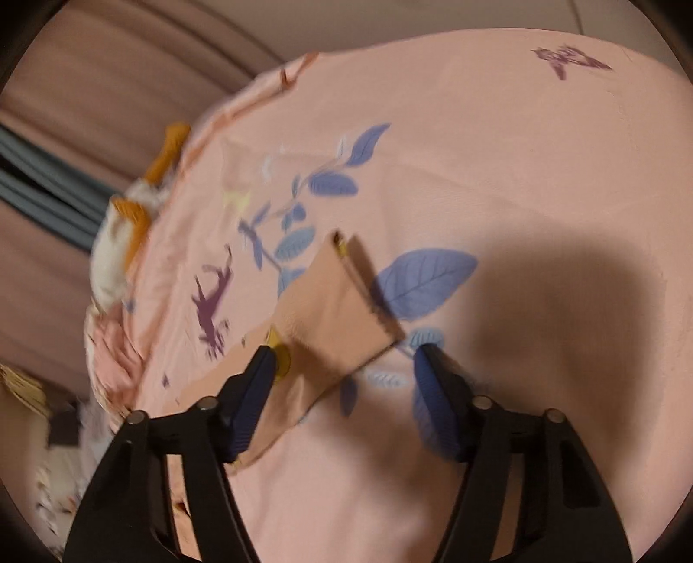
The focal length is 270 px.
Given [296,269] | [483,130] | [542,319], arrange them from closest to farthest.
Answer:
[542,319], [483,130], [296,269]

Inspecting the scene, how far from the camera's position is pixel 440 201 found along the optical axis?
117 millimetres

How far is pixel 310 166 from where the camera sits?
0.209 meters

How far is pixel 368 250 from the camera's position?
0.135 metres

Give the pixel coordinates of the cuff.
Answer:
(341, 303)

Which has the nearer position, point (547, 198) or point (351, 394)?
point (547, 198)

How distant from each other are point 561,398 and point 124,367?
617 millimetres

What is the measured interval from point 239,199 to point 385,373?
27.4cm

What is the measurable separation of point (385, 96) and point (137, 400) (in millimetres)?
655

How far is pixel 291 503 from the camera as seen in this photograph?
4.22 inches

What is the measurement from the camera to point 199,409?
0.219ft

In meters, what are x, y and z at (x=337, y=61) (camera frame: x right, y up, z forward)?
(-0.014, 0.326, 0.289)

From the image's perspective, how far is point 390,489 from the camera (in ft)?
0.273

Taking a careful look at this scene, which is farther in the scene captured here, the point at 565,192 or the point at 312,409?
the point at 312,409

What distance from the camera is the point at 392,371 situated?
0.105 m

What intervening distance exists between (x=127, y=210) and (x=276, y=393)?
74.9cm

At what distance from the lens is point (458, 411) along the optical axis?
66 mm

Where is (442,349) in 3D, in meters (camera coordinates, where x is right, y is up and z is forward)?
(0.036, -0.025, 0.095)
